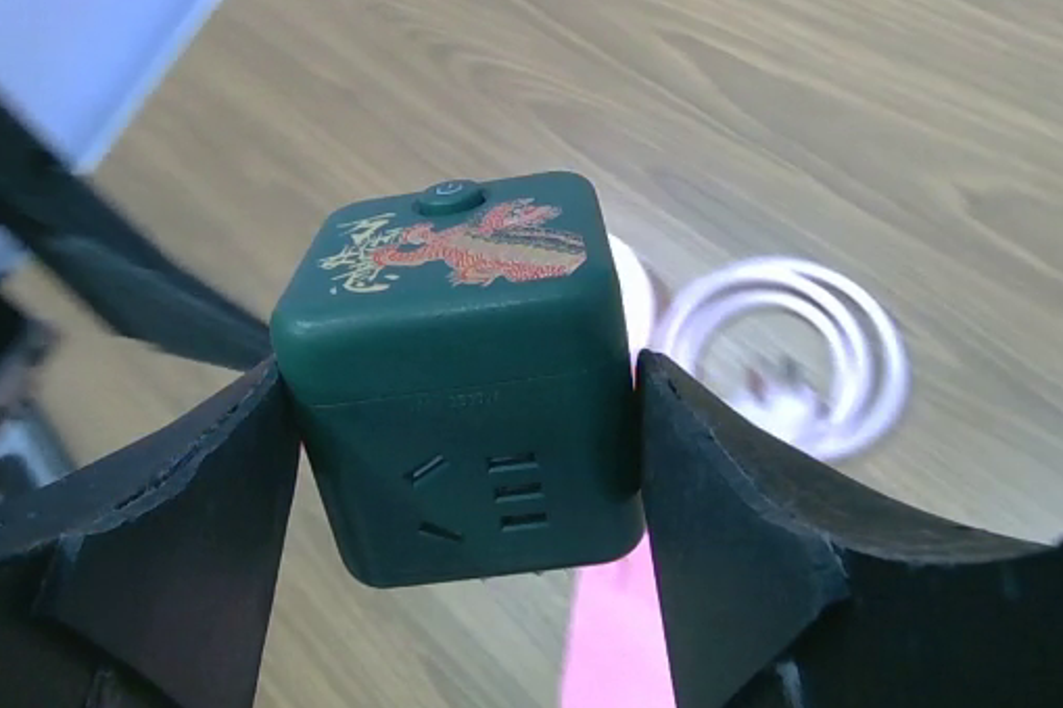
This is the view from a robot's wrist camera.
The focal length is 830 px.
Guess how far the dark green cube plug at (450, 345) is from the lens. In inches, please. 5.0 inches from the camera.
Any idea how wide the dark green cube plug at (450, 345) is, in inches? I'd say 2.1 inches.
